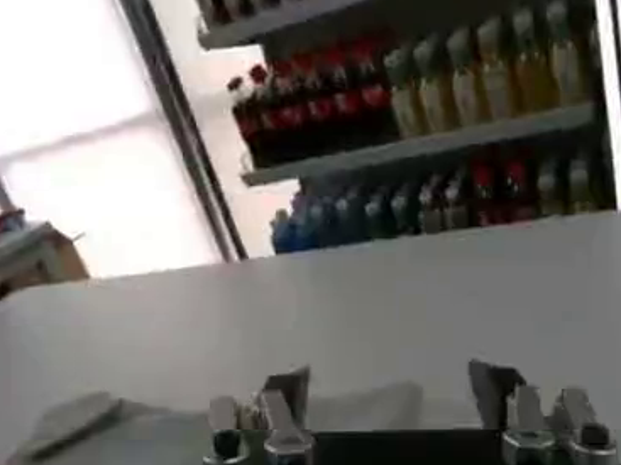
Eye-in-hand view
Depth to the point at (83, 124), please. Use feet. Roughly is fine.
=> Approximately 9 ft.
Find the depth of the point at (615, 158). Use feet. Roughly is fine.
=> Roughly 3 ft from the viewpoint.
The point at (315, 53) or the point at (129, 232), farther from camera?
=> The point at (129, 232) sits farther back.
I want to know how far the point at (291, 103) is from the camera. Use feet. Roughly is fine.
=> I'd estimate 5 ft.
